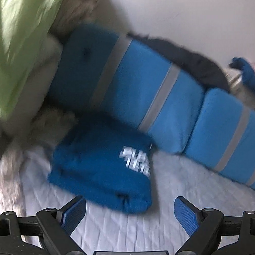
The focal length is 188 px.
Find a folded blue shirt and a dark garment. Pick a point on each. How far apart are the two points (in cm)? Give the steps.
Folded blue shirt: at (102, 172), depth ≈ 38.5 cm
Dark garment: at (186, 60), depth ≈ 61.9 cm
Difference across the image ≈ 47.5 cm
Depth difference = 61.9 − 38.5 = 23.4 cm
Straight-line distance = √(difference across the image² + depth difference²) = √(47.5² + 23.4²) = 53.0 cm
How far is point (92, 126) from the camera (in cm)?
55.7
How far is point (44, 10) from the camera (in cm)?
25.2
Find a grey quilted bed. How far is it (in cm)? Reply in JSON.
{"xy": [107, 229], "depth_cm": 37.1}
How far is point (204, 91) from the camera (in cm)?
68.1
